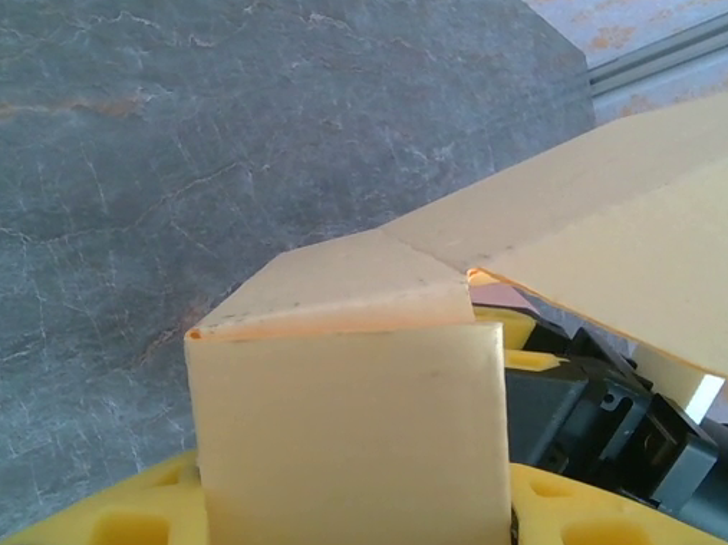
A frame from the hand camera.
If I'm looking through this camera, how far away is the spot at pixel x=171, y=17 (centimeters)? It's roughly 27.7 centimeters from the lens.
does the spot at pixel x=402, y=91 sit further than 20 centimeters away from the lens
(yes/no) Yes
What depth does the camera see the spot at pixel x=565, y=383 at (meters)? The camera is 0.166 meters from the spot at pixel x=565, y=383.
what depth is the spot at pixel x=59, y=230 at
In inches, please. I'd estimate 8.7 inches.
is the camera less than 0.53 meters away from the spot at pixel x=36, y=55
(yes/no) Yes
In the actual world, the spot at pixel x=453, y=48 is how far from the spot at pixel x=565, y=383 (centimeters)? It comes to 38.1 centimeters.
